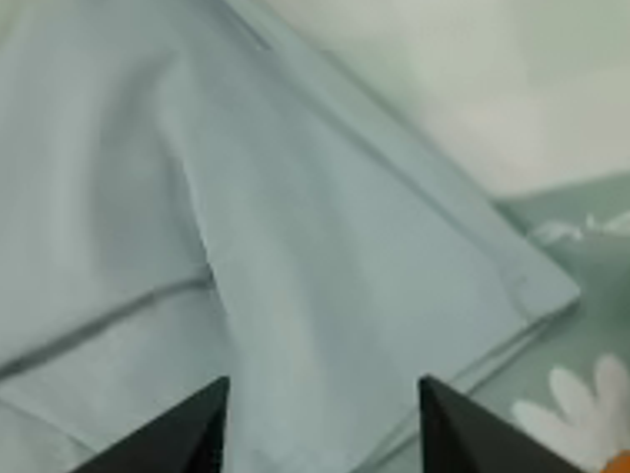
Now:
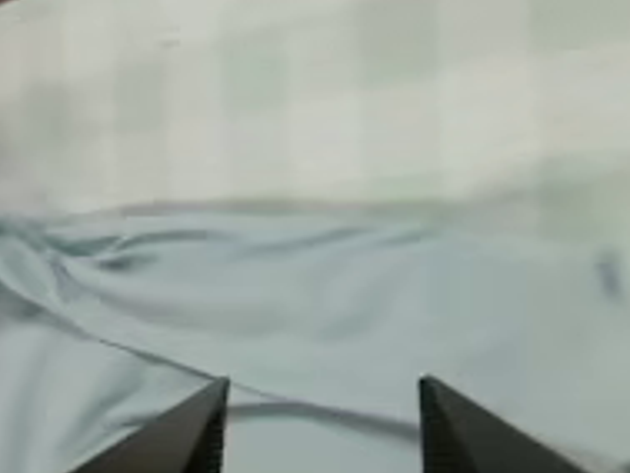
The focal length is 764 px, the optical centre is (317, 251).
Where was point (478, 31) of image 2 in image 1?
out of view
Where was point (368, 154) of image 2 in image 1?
out of view
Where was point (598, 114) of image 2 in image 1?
out of view
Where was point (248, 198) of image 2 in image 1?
out of view
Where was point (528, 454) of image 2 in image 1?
on the gripper
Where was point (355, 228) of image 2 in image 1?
out of view
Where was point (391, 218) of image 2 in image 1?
out of view
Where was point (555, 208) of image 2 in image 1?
out of view
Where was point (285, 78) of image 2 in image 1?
out of view
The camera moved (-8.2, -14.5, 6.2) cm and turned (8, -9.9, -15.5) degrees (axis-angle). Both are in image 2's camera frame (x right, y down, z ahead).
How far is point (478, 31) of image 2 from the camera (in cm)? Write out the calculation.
Same point in image 1: out of view, so can't triangulate
Depth ~ 30.8 cm
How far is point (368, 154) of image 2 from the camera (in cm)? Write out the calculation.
Same point in image 1: out of view, so can't triangulate
Depth ~ 33.8 cm
